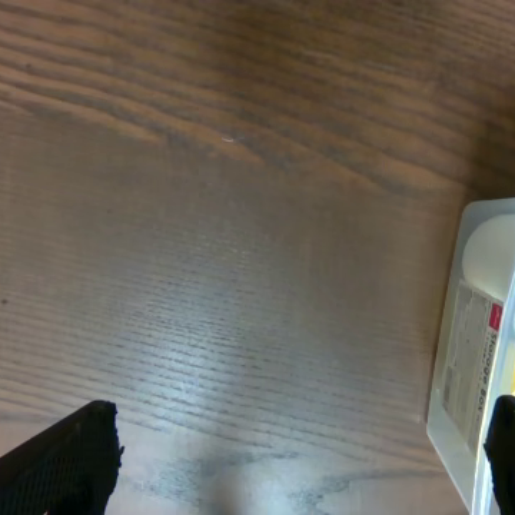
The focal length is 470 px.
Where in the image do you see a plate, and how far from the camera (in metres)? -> Not in the image
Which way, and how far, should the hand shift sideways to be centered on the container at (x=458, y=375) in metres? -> 0.093 m right
